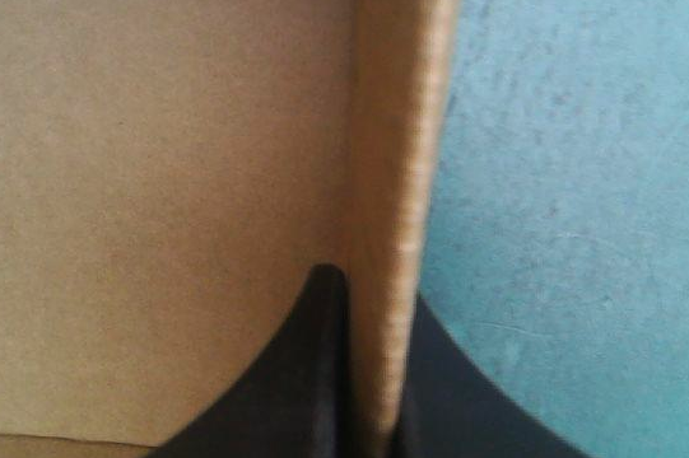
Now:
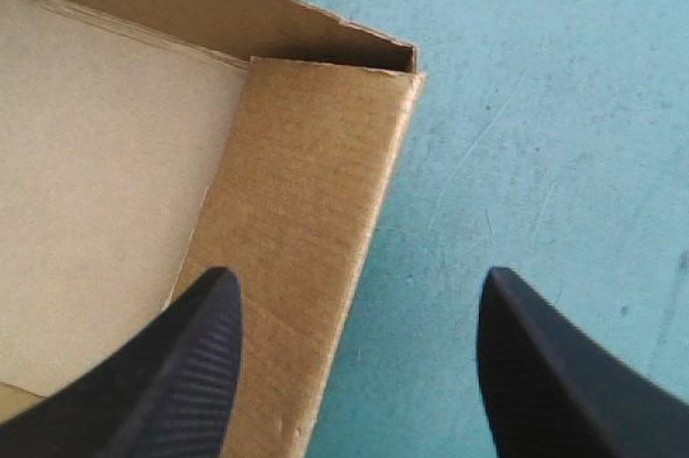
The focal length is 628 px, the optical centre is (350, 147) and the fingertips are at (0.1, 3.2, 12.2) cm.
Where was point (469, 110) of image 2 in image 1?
[678, 66]
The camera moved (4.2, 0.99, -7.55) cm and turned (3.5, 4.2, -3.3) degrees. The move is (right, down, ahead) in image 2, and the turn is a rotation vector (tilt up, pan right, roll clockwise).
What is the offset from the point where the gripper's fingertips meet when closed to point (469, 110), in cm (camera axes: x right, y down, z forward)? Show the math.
In image 1: (678, 66)
Lens distortion: small
With the camera's turn undone = (678, 66) rotated by (-3.5, -4.2, 3.3) degrees = (623, 124)
Disparity in x = 623 - 469 = 154 px
Pixels from centre = 623 - 350 = 273 px
Depth = (focal length * move right - pixels from centre * move ahead) / disparity = (628 * 4.2 - 273 * (-7.55)) / 154 = (2637.6 - (-2061.15)) / 154 = 4698.75 / 154 = 30.5 cm
Right of the camera = (x - centre x) * depth / focal length = (469 - 350) * 30.5 / 628 = 5.8 cm
Down from the camera = (y - centre y) * depth / focal length = (110 - 147) * 30.5 / 628 = -1.8 cm
Offset = (right, down, depth) - fingertips = (5.8, -1.8, 30.5) - (0.1, 3.2, 12.2) = (5.7, -5.0, 18.3) cm
Would the fingertips close on that exact spot? no
